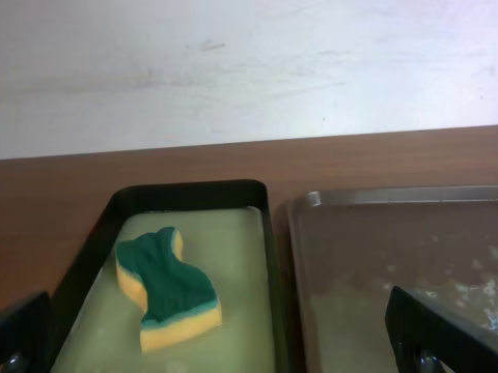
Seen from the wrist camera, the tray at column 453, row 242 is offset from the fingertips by 9 in to the right.
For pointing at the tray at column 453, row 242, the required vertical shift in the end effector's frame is down.
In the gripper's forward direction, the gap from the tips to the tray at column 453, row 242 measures 8 in.
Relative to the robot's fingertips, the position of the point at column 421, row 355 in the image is lower.
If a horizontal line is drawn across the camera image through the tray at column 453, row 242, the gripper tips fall below it.
